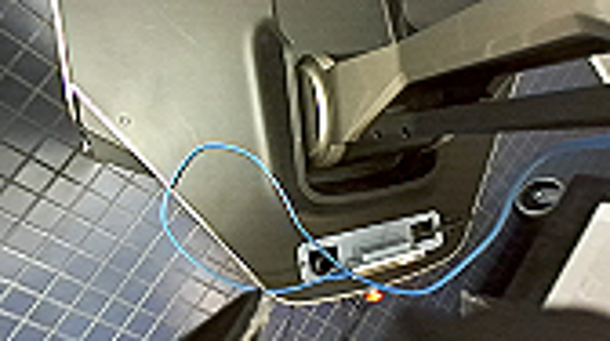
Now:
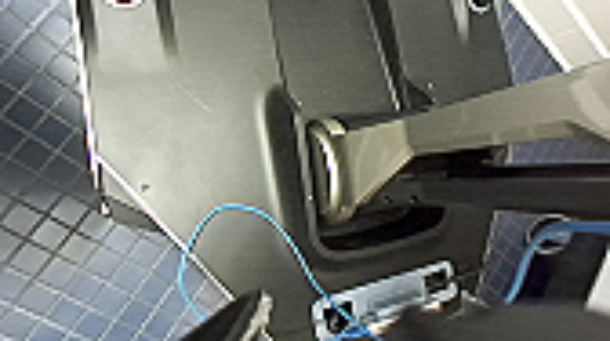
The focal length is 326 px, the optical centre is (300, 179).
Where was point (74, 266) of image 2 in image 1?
[59, 208]
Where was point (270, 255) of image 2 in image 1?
[256, 197]
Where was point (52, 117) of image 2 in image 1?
[30, 52]
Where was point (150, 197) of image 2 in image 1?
[131, 132]
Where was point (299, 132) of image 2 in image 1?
[288, 67]
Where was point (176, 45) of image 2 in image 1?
out of view
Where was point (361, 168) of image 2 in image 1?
[350, 103]
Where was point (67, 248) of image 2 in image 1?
[52, 190]
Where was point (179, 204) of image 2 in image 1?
[162, 141]
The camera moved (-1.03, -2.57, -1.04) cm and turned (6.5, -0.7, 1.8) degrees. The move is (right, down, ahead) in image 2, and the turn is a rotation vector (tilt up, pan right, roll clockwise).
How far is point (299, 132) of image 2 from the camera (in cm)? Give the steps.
In image 1: (288, 67)
Lens distortion: small
With the camera's turn undone = (288, 67) rotated by (-6.5, 0.7, -1.8) degrees = (289, 107)
Shift in y = 107 - 132 = -25 px
Pixels from centre = 107 - 179 = -72 px
Depth = (focal length × move down - pixels from centre × move ahead) / shift = (326 × (-2.57) - (-72) × (-1.04)) / (-25) = (-837.82 - 74.88) / (-25) = -912.7 / (-25) = 36.5 cm
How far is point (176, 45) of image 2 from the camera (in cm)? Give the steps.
In image 1: out of view, so can't triangulate
Depth ≈ 38.4 cm
